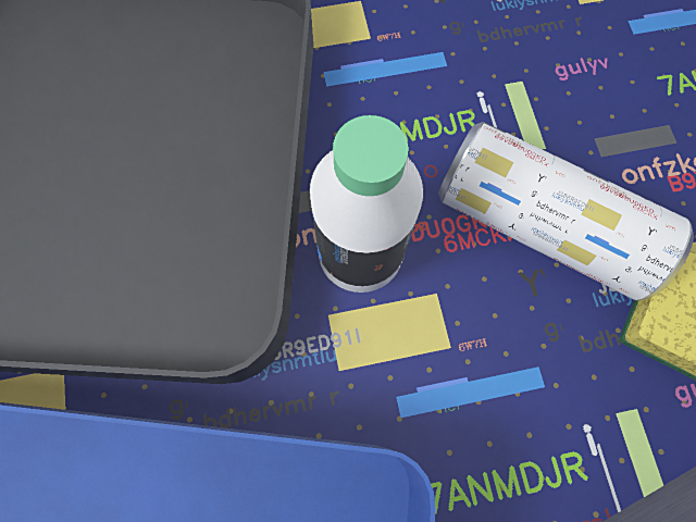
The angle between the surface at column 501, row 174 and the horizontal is 22°.
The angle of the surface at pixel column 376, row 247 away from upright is 1°.
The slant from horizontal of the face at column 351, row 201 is 62°.
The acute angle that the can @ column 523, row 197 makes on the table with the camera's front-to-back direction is 62°.
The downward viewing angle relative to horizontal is 73°.
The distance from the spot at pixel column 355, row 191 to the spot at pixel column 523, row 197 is 0.12 m.
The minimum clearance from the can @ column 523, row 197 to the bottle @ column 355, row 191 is 0.03 m.
